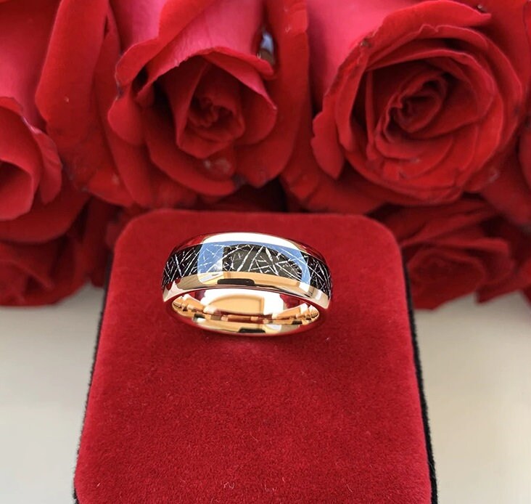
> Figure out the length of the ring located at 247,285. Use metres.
0.023 metres
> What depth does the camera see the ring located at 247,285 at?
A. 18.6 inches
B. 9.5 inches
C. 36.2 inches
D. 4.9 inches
D.
